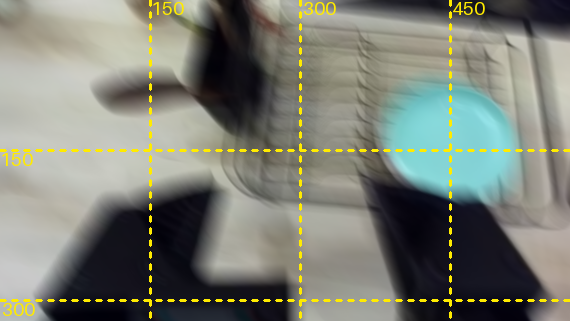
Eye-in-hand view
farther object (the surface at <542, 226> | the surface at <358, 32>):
the surface at <358, 32>
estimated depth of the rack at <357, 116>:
0.518 m
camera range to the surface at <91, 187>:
0.484 m
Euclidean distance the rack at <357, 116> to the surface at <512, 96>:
0.258 m
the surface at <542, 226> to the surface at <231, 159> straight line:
0.459 m
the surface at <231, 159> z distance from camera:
0.489 m
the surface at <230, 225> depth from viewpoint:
0.466 m
